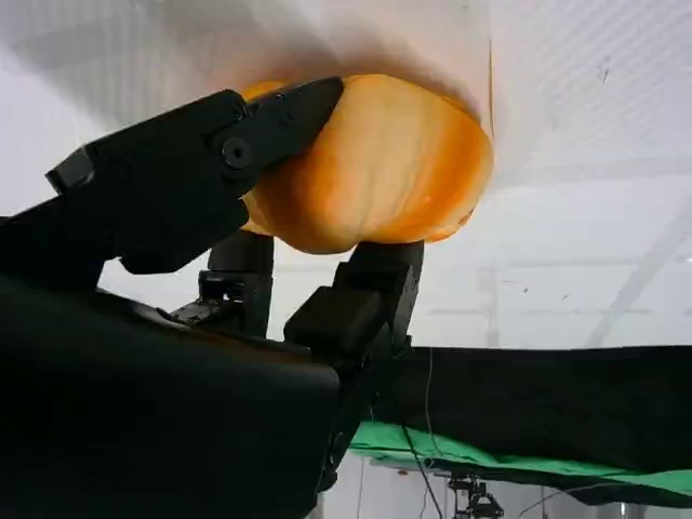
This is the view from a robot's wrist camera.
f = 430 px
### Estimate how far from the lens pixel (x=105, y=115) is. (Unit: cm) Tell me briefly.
It's about 16.9 centimetres away.

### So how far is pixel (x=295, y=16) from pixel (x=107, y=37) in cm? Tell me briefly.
Approximately 6.6 centimetres.

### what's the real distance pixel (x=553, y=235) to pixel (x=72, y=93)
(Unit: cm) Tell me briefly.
~21.5 centimetres

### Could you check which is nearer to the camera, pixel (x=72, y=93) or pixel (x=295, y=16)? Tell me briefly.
Closer: pixel (x=295, y=16)

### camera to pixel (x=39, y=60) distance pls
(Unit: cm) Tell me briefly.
Estimated at 15.1 centimetres.

